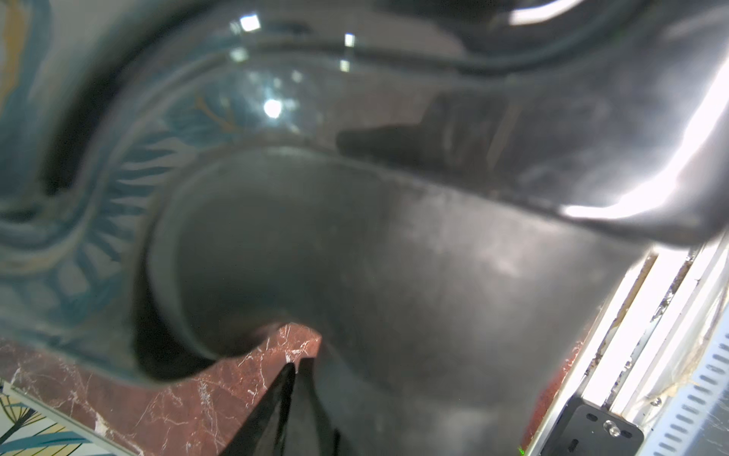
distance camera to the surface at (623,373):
26.5 centimetres
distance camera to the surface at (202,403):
32.9 centimetres
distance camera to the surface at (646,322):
25.8 centimetres
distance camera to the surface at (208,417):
33.0 centimetres
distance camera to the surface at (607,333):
26.4 centimetres
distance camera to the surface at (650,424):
26.3 centimetres
